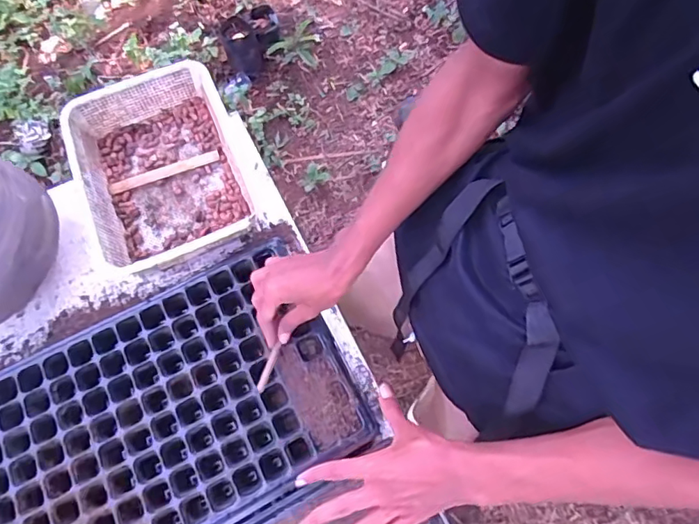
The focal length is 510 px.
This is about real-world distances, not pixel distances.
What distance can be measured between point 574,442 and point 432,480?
13.9 cm

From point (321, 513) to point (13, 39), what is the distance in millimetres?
1727

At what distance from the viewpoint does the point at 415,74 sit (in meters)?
1.640

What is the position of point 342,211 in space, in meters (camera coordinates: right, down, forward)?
(-0.023, -0.155, 1.496)

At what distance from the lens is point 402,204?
51.1cm

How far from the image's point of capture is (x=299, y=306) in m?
0.585

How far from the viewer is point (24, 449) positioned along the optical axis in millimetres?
606

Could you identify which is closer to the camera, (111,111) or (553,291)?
(553,291)

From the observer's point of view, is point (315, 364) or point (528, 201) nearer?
point (528, 201)

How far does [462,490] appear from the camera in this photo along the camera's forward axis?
0.491 metres

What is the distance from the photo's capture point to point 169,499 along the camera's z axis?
594mm

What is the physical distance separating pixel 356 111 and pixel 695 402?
1401 mm

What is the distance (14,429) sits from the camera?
1.956ft

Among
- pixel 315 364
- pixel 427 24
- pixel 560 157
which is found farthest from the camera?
pixel 427 24

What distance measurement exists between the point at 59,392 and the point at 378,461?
0.394 metres

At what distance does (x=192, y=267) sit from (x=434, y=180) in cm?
38.8

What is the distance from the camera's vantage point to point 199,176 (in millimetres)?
750

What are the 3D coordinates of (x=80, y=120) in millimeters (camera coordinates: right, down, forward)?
(-399, -211, 718)

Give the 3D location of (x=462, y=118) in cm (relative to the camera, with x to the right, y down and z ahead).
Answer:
(9.9, -12.8, 44.7)

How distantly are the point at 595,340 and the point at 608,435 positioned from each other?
114 mm

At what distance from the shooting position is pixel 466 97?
17.05 inches

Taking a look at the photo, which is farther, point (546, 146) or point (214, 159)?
point (214, 159)

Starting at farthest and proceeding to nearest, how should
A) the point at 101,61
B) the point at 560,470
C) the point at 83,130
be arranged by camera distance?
the point at 101,61 → the point at 83,130 → the point at 560,470
